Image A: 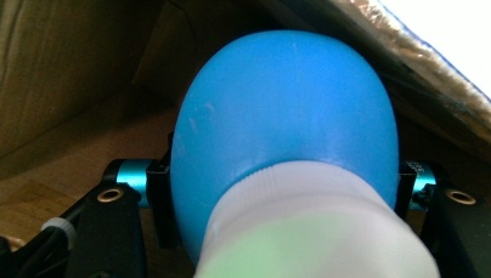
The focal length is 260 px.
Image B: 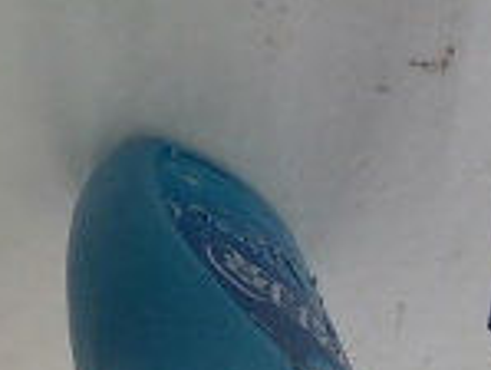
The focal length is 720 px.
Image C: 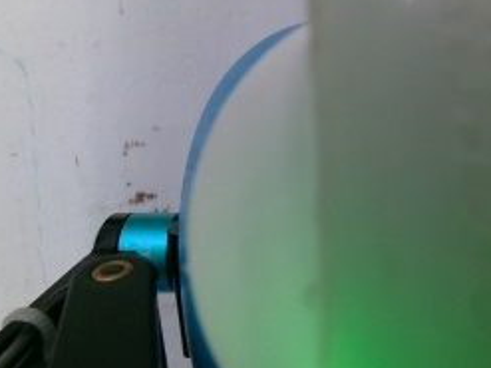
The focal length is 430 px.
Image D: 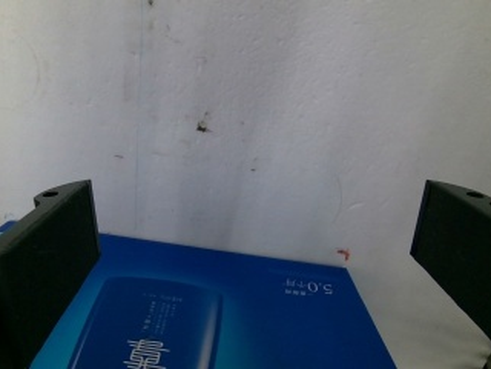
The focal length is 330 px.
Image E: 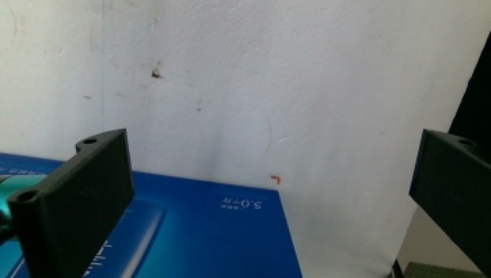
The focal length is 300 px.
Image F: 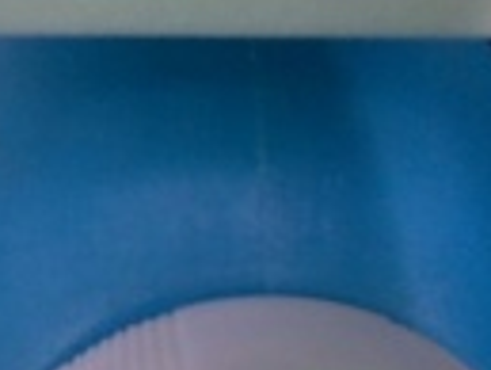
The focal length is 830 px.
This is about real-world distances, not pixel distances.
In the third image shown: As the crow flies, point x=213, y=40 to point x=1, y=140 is 145 mm.
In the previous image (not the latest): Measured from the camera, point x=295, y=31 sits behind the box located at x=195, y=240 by 35 mm.
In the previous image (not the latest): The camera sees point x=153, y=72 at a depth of 227 mm.
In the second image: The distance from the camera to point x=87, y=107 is 243 mm.
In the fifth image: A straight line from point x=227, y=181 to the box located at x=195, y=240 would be 82 mm long.
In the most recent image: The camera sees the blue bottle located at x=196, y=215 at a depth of 80 mm.
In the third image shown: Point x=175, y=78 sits 284 mm from the camera.
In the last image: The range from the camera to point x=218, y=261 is 80 mm.
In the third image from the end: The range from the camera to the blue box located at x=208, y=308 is 180 mm.
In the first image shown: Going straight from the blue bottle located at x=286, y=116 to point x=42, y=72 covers 93 mm.
